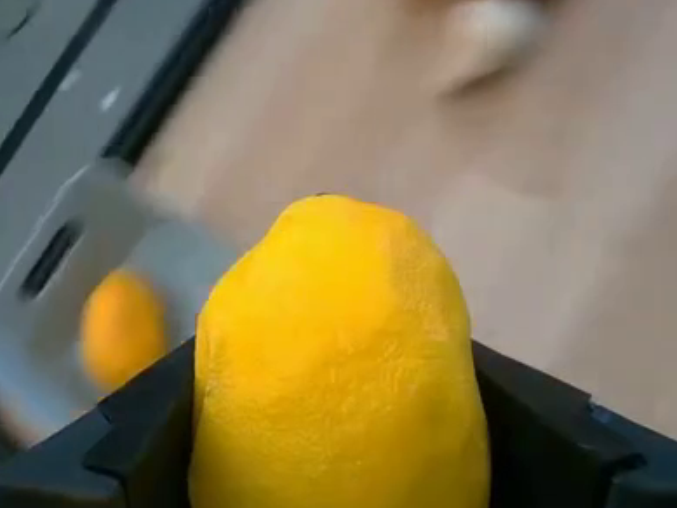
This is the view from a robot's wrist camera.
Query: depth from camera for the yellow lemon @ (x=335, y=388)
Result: 72 millimeters
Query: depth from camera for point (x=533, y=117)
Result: 348 millimeters
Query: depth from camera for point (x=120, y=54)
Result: 1510 millimeters
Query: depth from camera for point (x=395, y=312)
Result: 77 millimeters
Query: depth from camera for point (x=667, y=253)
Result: 313 millimeters
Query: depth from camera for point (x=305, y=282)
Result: 80 millimeters
